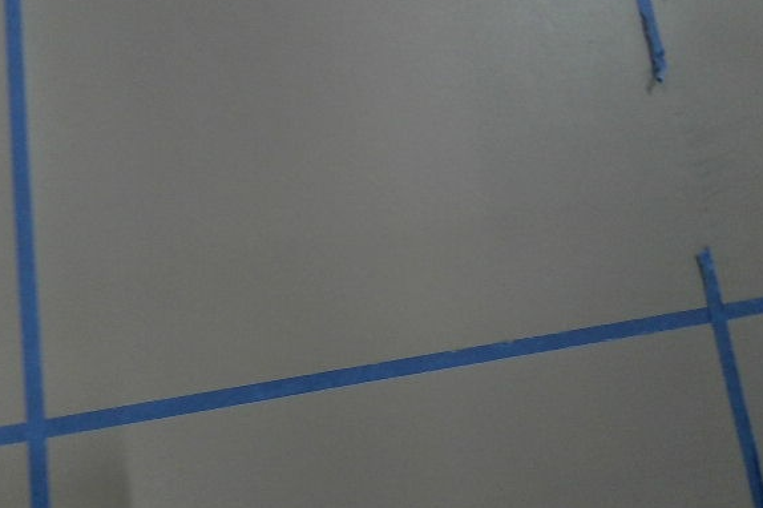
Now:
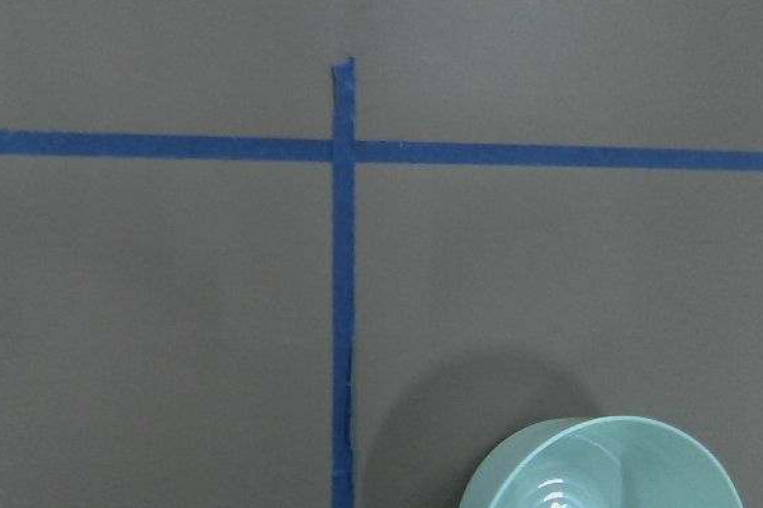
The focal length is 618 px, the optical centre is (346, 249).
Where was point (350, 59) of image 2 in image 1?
[706, 248]
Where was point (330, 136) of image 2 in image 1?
[705, 304]
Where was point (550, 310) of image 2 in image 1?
out of view
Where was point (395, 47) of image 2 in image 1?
[733, 233]
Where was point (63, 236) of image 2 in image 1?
[556, 407]
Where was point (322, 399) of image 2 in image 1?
[745, 495]
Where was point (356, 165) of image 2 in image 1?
[729, 321]
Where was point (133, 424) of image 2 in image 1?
out of view
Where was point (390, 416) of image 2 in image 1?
out of view
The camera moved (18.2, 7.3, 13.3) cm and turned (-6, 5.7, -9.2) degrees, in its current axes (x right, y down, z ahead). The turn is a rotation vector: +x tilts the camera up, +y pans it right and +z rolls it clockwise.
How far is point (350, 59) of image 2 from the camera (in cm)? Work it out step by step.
Same point in image 1: (706, 248)
Lens distortion: small
Corrected for the turn = (706, 248) rotated by (6, -5.7, 9.2) degrees = (629, 235)
Parallax in x = 629 − 350 = 279 px
Pixels from centre = 629 − 346 = 283 px
Depth = (focal length × move right − pixels from centre × move ahead) ÷ parallax = (618 × 18.2 − 283 × 13.3) ÷ 279 = (11247.6 − 3763.9) ÷ 279 = 7483.7 ÷ 279 = 26.8 cm
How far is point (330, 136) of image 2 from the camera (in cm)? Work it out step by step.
Same point in image 1: (705, 304)
Lens distortion: small
Corrected for the turn = (705, 304) rotated by (6, -5.7, 9.2) degrees = (617, 287)
Parallax in x = 617 − 330 = 287 px
Pixels from centre = 617 − 346 = 271 px
Depth = (focal length × move right − pixels from centre × move ahead) ÷ parallax = (618 × 18.2 − 271 × 13.3) ÷ 287 = (11247.6 − 3604.3) ÷ 287 = 7643.3 ÷ 287 = 26.6 cm
